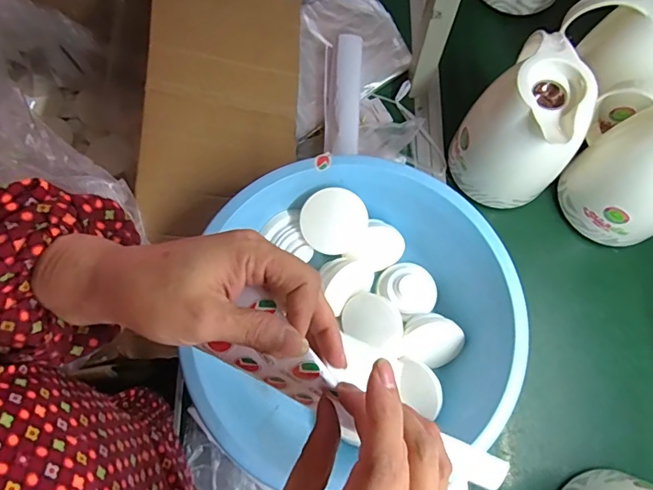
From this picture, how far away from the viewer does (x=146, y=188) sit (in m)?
0.624

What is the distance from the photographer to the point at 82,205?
1.030 ft

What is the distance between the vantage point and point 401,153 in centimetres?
70.1

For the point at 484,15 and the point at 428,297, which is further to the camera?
the point at 484,15

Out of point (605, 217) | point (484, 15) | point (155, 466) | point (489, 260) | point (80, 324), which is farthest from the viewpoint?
point (484, 15)

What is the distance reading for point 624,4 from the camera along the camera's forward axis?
0.589 metres

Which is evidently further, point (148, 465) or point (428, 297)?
point (428, 297)

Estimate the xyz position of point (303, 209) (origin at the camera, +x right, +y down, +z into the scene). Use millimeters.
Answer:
(-29, -44, 587)

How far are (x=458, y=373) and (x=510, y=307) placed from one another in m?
0.117

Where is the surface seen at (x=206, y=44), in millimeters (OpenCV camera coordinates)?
(-175, -291, 685)

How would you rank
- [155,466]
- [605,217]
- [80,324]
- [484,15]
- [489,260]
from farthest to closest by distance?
[484,15]
[605,217]
[489,260]
[155,466]
[80,324]

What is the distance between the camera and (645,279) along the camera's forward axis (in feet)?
2.250

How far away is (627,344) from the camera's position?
0.661m

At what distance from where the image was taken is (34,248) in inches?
10.83

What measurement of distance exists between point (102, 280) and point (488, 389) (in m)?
0.435

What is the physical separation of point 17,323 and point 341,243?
0.396 m

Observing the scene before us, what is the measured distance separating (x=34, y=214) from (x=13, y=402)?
0.109 metres

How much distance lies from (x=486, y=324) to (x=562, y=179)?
0.272 meters

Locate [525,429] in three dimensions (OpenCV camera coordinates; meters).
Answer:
(0.270, 0.250, 0.639)

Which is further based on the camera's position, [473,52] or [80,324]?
[473,52]

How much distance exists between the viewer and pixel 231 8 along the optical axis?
0.708 m

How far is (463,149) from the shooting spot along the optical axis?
653 mm

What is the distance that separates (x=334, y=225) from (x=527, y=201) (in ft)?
0.989
